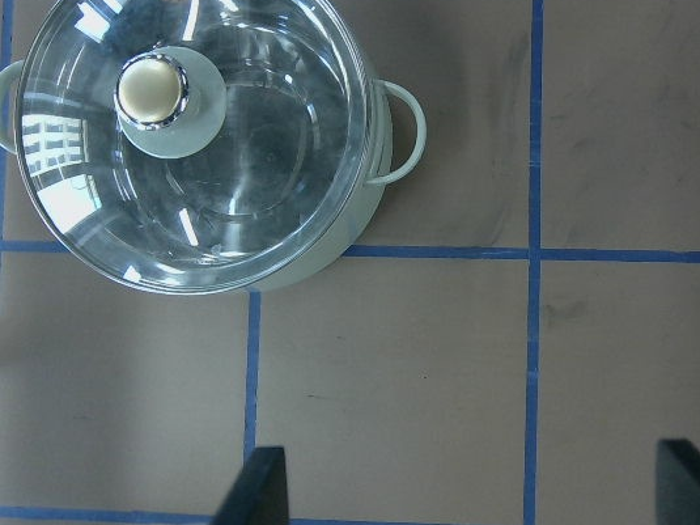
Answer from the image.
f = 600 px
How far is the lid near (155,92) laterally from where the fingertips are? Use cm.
left: 16.5

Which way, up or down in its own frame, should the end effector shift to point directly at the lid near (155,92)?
up

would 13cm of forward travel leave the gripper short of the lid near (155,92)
Yes.

